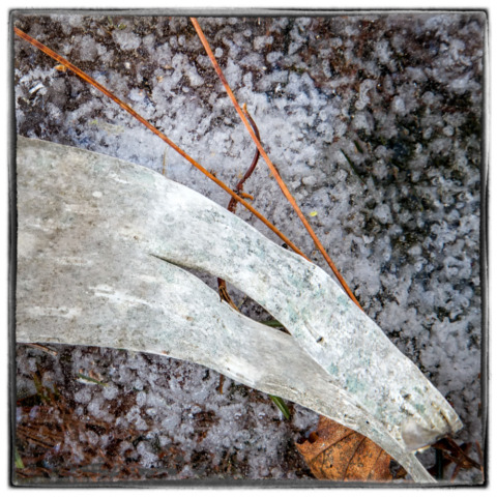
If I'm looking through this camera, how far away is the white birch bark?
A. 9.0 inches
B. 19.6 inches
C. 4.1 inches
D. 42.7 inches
C.
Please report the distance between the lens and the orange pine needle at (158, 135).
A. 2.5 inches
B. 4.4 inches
B.
